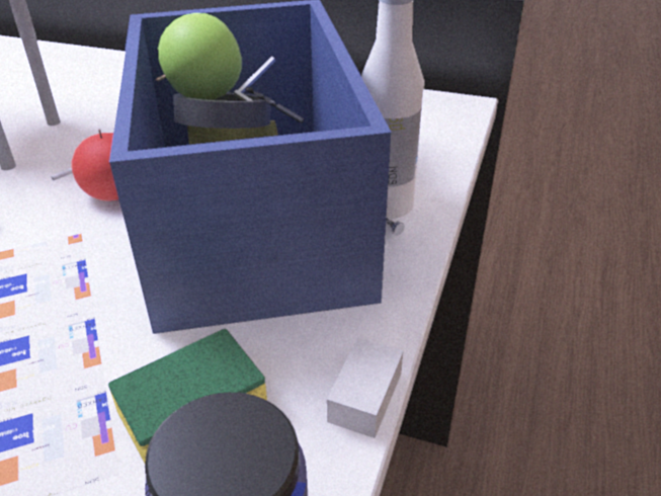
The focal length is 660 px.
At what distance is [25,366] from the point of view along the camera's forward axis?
0.528 metres

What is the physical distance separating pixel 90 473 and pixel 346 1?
2.333ft

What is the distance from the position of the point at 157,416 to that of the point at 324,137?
0.747 ft

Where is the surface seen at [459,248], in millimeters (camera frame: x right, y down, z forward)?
(216, 1, 1115)

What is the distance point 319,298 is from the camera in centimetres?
56.7

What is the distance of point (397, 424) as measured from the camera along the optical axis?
493 mm

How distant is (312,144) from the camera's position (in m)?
0.472

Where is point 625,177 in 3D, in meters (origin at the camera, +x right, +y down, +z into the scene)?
(1.005, -0.240, 2.284)

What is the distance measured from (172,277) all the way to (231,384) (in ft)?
0.346

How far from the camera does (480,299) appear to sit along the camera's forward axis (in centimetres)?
181.5

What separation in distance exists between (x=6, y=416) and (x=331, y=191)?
0.978 ft

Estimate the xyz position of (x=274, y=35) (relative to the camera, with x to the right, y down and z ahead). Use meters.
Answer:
(-0.060, -0.230, 0.712)

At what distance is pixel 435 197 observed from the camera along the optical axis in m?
0.713

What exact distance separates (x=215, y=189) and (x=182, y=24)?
20.6 cm

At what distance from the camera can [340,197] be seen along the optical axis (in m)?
0.506

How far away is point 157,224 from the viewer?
489 millimetres

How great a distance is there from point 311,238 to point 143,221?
130mm

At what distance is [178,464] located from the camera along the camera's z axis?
0.309 m
